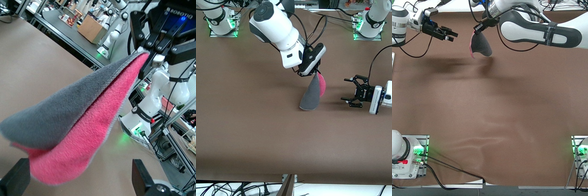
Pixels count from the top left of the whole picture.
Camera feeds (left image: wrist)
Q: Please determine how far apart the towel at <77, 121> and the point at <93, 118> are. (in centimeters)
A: 2.1 centimeters
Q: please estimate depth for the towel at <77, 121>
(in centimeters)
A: 21.2 centimeters.
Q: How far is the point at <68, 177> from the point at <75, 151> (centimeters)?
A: Roughly 3.7 centimeters in a straight line.
